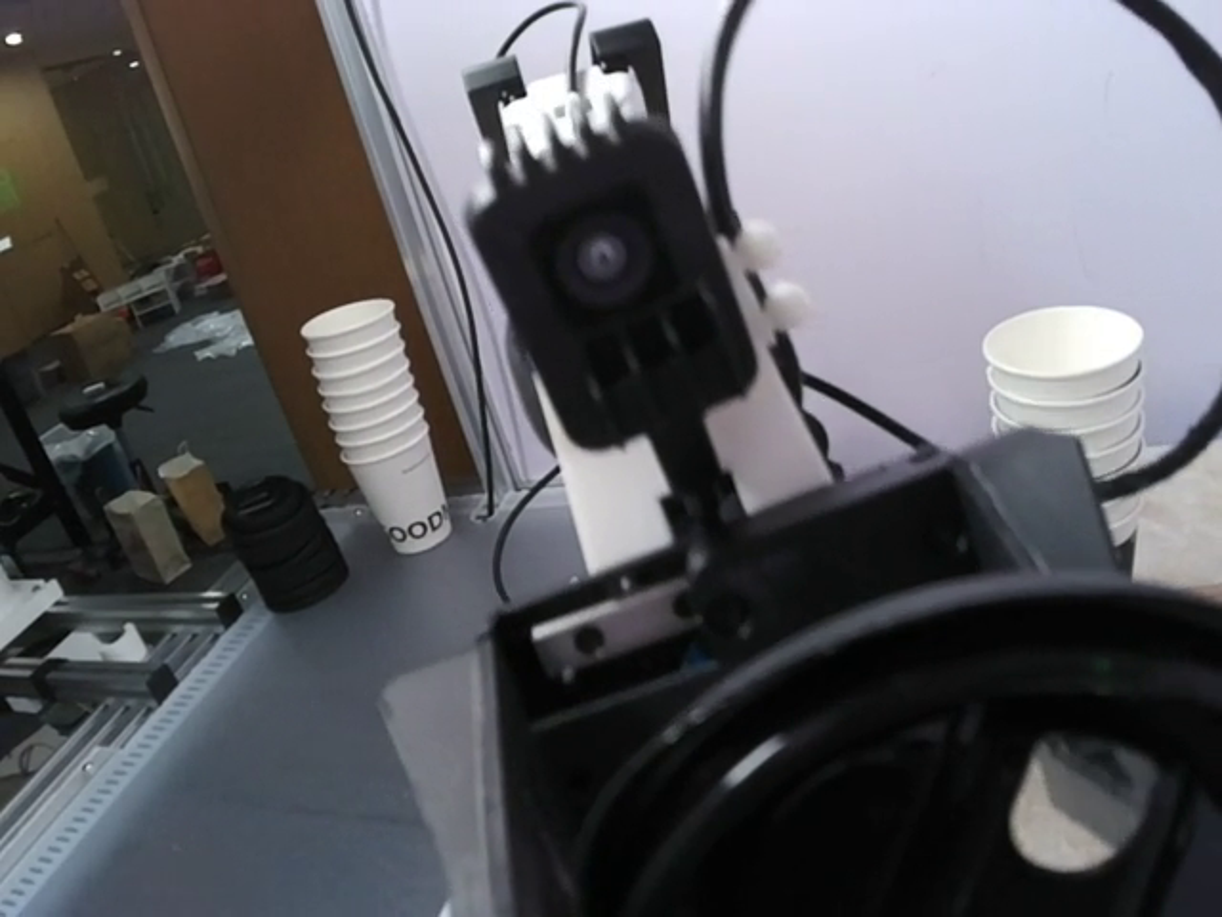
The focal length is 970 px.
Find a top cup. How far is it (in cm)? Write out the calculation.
Pixel: (350, 325)
Opposite edges: (307, 341), (394, 312)
Size in the image = sqrt((394 - 307)^2 + (341 - 312)^2) = 92 px
True size ≈ 8.3 cm
Depth = focal length * true size / size in the image = 970 * 8.3 / 92 = 87.5 cm
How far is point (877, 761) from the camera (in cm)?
8.5
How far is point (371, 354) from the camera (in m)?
0.860
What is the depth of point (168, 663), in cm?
87.5
